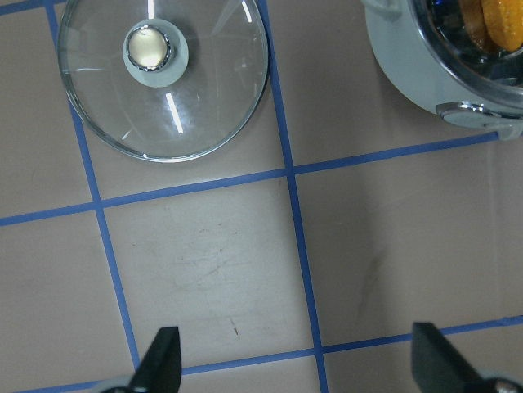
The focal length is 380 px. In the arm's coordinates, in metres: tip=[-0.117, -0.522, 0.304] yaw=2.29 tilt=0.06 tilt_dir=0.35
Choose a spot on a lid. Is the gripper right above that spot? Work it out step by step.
Lid: pixel (164, 77)
Where the gripper would land: (279, 204)
Gap right in the picture: about -0.122 m
Gap up in the picture: about 0.146 m
Picture right, in the arm's axes = (cos(yaw), sin(yaw)) = (cos(2.29), sin(2.29)) = (-0.659, 0.752)
Picture up, in the arm's axes = (-sin(yaw), cos(yaw)) = (-0.752, -0.659)
Move = gap right * picture right + gap up * picture up = -0.122 * (-0.659, 0.752) + 0.146 * (-0.752, -0.659) = (-0.029, -0.188) m
Target = tip + move = (-0.117, -0.522) + (-0.029, -0.188) = (-0.146, -0.710) m
Distance to move = sqrt((-0.029)^2 + (-0.188)^2) = 0.190 m
Lined up (within 0.02 m)? 0.190 >= 0.02, so no
